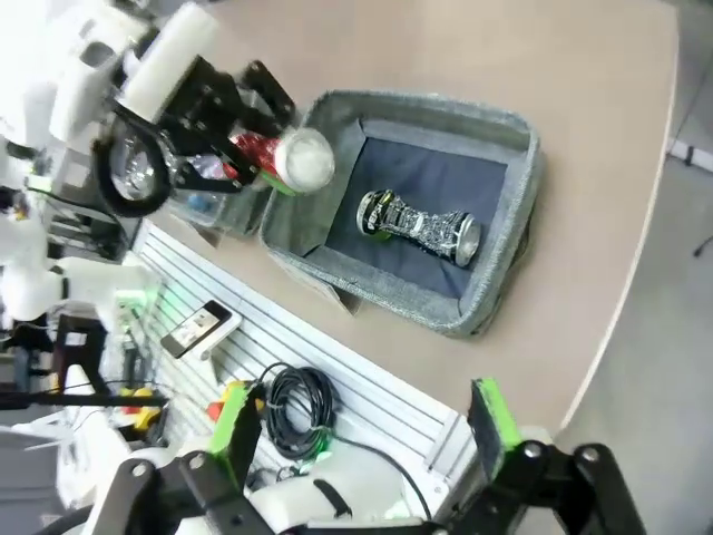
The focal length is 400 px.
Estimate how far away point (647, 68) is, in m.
0.346
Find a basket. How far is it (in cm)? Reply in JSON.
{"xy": [498, 288], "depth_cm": 36.9}
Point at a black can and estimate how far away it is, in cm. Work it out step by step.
Position in the image: (418, 226)
Endpoints: (358, 204), (478, 245)
Size in pixels = √((478 − 358)² + (245 − 204)²) = 127 px
True size ≈ 14.0 cm
Distance = focal length × true size ÷ size in pixels = 400 × 14.0 ÷ 127 = 44.1 cm
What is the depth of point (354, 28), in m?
0.582
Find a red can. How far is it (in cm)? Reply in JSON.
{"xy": [292, 156], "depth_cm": 29.9}
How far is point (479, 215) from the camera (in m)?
0.430
